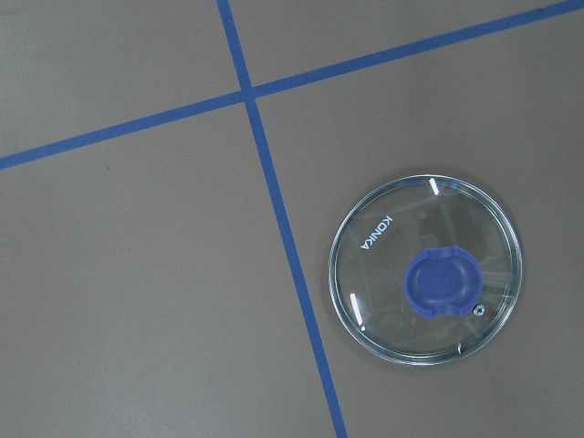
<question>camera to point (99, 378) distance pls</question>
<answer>15.7 inches</answer>
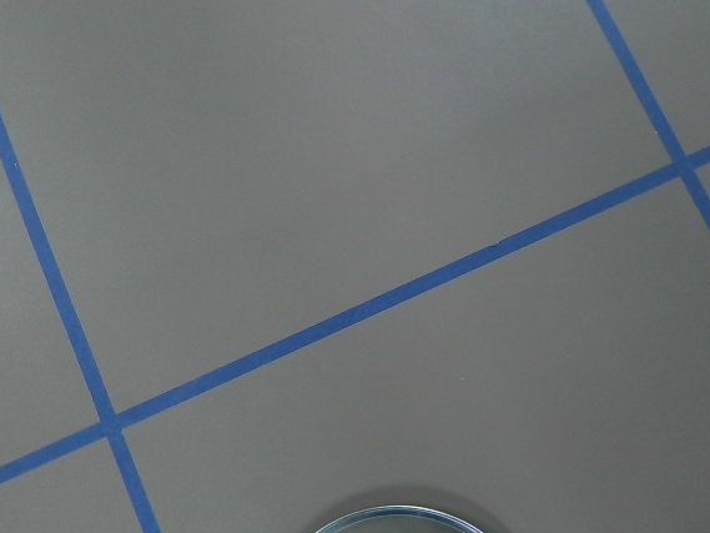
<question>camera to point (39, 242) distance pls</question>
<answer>15.0 inches</answer>
